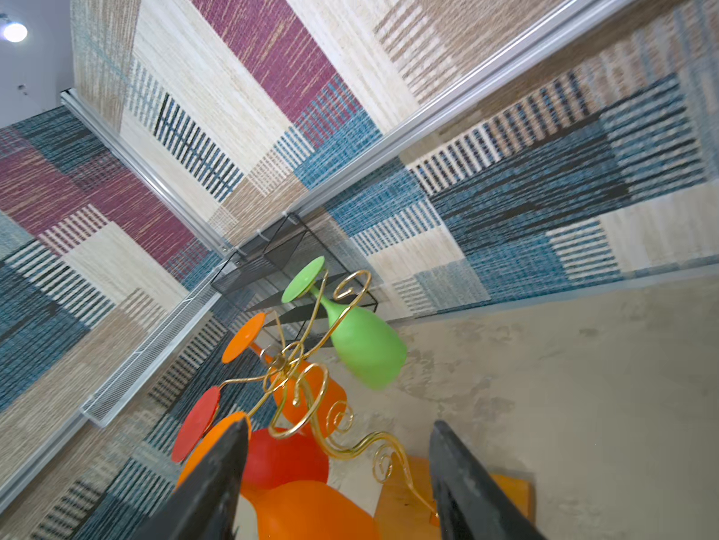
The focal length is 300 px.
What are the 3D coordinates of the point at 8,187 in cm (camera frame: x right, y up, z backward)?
(-78.5, 17.3, -61.9)

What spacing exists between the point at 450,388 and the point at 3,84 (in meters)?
3.132

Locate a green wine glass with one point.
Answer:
[361,344]

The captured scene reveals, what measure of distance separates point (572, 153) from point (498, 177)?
0.096 m

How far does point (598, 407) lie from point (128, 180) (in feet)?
3.589

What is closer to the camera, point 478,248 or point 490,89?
point 490,89

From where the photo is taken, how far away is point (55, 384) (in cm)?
60.8

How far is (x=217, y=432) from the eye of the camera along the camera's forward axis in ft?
0.796

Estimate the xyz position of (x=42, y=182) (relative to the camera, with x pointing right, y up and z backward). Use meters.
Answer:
(-0.753, 0.194, -0.662)

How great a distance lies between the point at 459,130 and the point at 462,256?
238mm

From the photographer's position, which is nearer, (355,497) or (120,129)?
(355,497)

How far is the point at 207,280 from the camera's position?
86.1cm

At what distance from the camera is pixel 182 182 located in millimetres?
802

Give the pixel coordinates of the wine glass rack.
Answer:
(292, 360)

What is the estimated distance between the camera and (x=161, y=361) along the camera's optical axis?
679mm

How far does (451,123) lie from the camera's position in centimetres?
47.3

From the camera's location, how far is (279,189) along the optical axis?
0.688 meters

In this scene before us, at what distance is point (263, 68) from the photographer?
503 mm

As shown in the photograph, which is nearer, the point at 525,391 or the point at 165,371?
the point at 525,391
